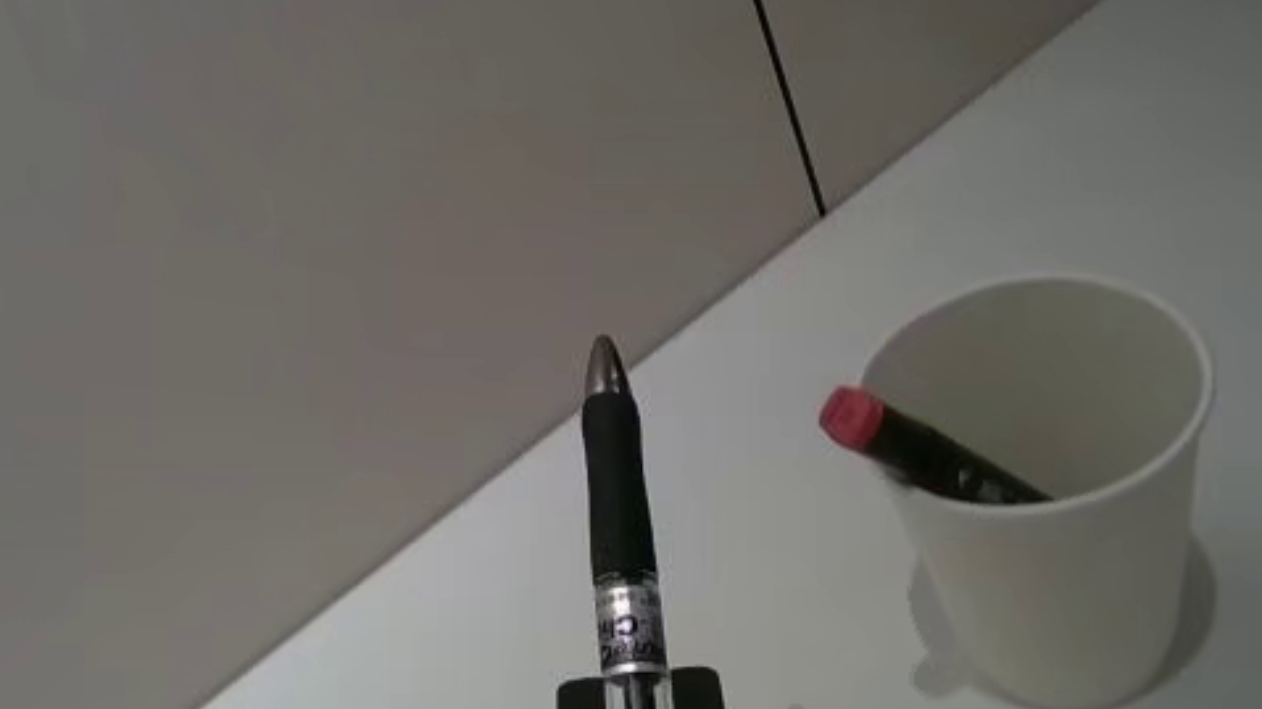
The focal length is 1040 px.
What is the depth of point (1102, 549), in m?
0.252
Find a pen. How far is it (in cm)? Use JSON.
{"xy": [926, 459], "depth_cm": 26.3}
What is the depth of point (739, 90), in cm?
51.8
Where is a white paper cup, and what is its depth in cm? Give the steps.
Location: (1073, 380)
Edges: (993, 681), (1055, 277)
Span in pixels = √((1055 - 993)² + (681 - 277)²) = 409 px
Real span ≈ 11.9 cm
Distance from the camera = focal length × real span / span in pixels = 1040 × 11.9 / 409 = 30.3 cm
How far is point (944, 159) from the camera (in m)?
0.490
